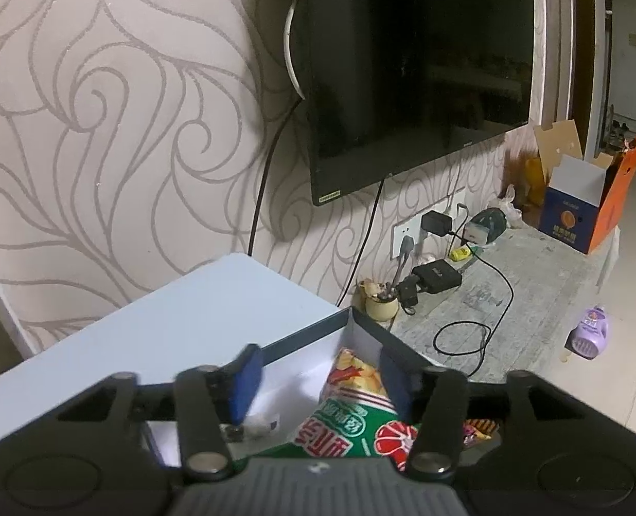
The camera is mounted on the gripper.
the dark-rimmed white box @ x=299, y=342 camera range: 10.5 in.
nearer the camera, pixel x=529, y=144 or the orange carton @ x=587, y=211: The orange carton @ x=587, y=211.
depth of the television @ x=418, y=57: 23.1 in.
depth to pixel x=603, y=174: 35.9 in.
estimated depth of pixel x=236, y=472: 2.3 in.
